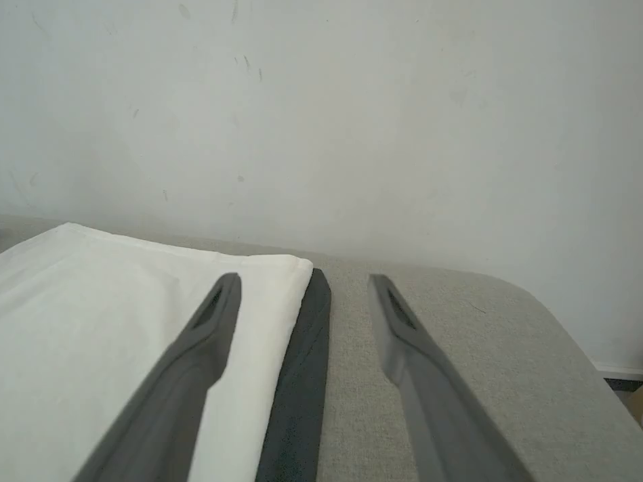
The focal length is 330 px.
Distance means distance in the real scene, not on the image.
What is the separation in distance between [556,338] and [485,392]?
0.503 ft

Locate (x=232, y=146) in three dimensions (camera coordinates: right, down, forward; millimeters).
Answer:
(-133, -139, 483)

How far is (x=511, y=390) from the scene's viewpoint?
0.294 meters

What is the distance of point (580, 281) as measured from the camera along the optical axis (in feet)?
1.997

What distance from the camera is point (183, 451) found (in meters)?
0.065

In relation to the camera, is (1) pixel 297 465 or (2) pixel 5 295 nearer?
(1) pixel 297 465

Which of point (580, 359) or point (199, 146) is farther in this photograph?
point (199, 146)

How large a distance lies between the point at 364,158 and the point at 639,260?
52.1 cm

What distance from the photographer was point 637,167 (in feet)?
1.612

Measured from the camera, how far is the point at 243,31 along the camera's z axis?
1.319 feet

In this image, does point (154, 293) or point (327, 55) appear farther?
point (327, 55)

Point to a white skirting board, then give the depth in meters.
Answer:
[619, 369], 0.737 meters

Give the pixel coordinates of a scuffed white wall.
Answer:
(349,99)

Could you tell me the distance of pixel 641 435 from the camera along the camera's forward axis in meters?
0.287

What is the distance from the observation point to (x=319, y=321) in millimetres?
308

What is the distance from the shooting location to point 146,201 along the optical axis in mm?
537

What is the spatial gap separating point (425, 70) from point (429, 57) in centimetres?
1.4

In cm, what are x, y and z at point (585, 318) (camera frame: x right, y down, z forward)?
(51.0, 15.0, 65.7)

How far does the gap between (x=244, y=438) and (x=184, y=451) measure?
0.173 metres
